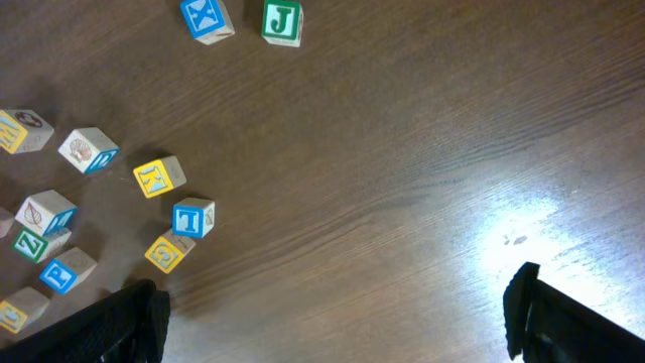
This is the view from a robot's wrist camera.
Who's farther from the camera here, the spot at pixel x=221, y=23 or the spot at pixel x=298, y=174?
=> the spot at pixel x=298, y=174
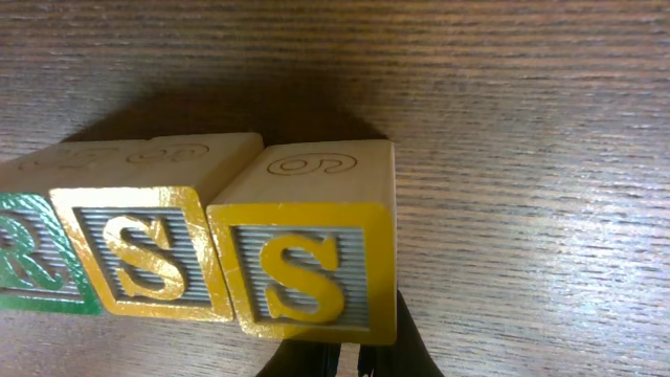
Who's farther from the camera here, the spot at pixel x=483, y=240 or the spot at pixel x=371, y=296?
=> the spot at pixel x=483, y=240
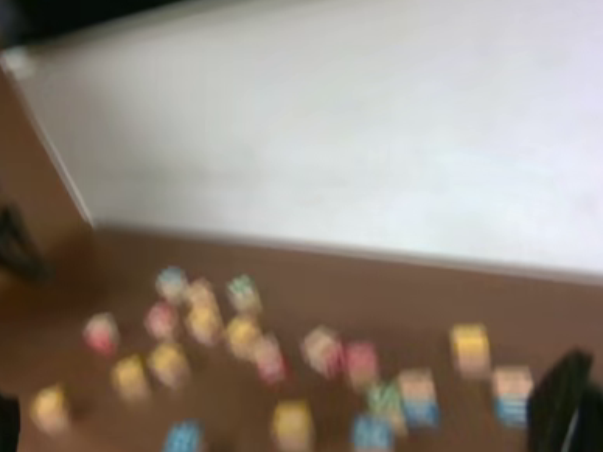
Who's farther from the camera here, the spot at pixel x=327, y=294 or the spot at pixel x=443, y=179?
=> the spot at pixel x=327, y=294
